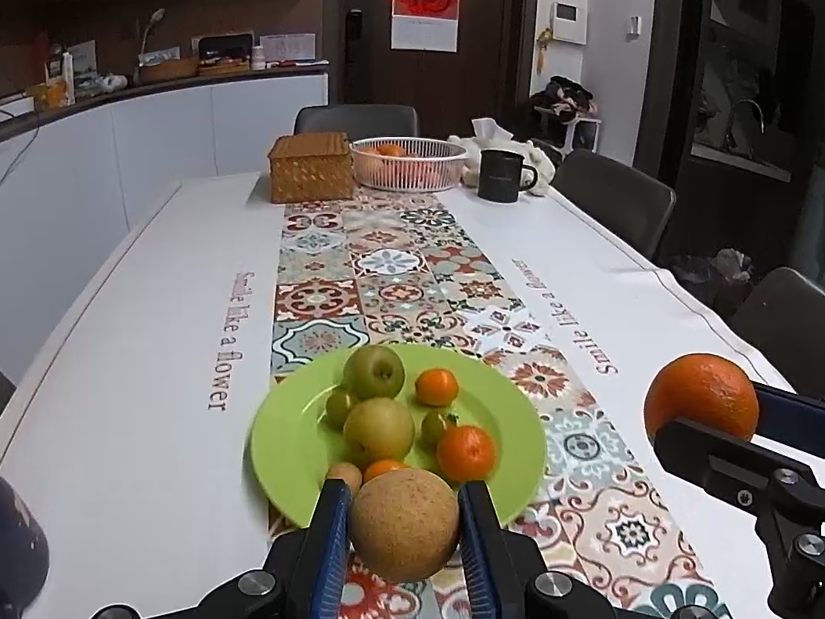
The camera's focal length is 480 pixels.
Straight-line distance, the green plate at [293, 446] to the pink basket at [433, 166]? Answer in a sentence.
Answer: I'd say 72.1 centimeters.
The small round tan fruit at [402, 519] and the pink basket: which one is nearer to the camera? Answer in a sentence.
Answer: The closer one is the small round tan fruit.
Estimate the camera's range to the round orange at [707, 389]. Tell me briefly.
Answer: Somewhere near 12.9 centimeters.
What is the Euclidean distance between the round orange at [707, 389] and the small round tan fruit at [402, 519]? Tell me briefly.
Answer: Looks like 10.2 centimeters.
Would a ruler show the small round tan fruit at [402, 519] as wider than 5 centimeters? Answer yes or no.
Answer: No.
